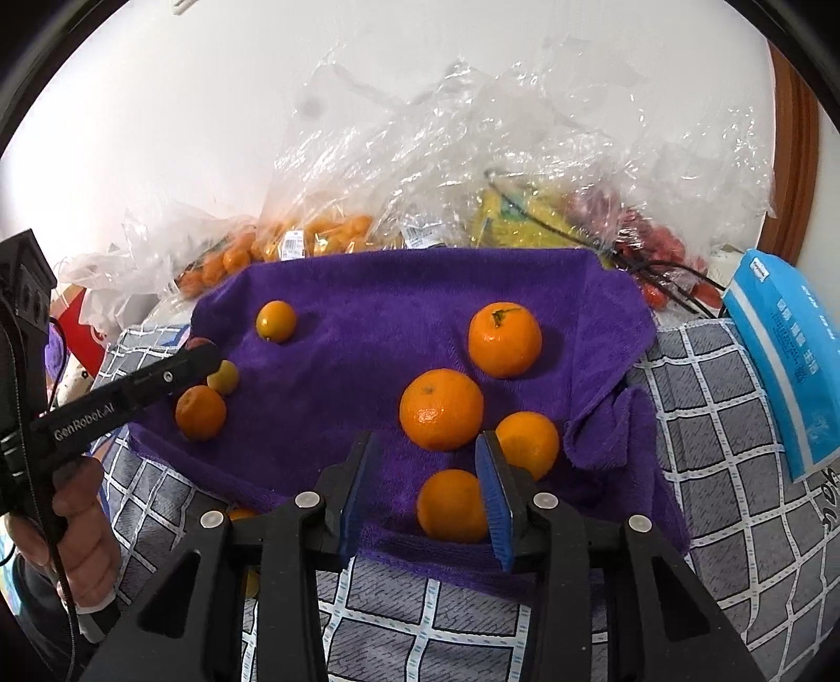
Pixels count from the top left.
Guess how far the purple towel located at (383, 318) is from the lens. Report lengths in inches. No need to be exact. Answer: 10 in from the camera.
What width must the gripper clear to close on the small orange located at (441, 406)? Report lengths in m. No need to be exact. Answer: Around 0.04 m across.
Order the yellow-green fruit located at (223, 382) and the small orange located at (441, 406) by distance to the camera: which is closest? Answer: Should be the small orange.
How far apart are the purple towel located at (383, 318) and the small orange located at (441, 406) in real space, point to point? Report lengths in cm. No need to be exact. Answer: Roughly 12 cm.
